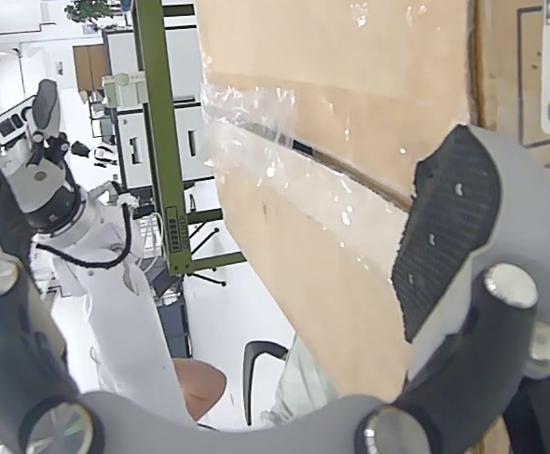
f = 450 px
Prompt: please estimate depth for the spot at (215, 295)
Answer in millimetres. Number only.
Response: 4486

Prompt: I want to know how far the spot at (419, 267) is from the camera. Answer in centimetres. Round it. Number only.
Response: 10

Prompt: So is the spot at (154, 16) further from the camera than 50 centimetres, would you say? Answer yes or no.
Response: yes

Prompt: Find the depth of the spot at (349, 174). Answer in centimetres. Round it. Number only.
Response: 17

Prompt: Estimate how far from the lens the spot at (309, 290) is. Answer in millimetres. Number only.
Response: 248

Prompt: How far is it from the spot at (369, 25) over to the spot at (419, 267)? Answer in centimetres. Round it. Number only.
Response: 7

